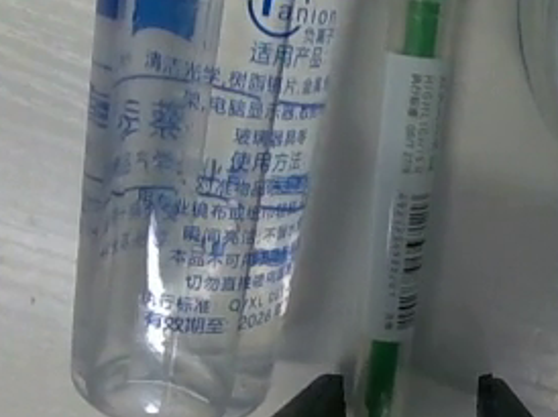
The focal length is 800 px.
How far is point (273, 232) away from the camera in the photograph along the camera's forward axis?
121 millimetres

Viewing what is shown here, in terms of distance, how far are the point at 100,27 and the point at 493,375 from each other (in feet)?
0.291

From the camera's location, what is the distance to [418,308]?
5.63 inches

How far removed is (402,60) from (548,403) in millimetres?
71

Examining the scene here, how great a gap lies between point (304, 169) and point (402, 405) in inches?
2.13

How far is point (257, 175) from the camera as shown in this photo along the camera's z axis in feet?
0.378

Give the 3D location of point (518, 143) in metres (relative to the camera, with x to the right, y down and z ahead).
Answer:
(0.040, -0.011, 0.131)

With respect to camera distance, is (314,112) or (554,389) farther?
(554,389)

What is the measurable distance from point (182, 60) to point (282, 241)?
0.101 ft

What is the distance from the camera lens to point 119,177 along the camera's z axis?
118 mm

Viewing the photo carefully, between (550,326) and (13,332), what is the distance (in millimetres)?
98

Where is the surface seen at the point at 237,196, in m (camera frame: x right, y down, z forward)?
(-0.005, -0.002, 0.115)

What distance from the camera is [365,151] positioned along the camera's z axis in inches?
5.36

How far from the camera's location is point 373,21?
12.9 centimetres

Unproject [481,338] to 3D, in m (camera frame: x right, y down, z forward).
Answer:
(0.037, 0.024, 0.143)

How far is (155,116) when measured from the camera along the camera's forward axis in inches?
4.44

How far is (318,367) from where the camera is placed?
0.492 feet

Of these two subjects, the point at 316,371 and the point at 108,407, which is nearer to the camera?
the point at 108,407

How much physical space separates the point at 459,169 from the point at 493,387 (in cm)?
3.7

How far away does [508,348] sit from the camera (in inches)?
5.63
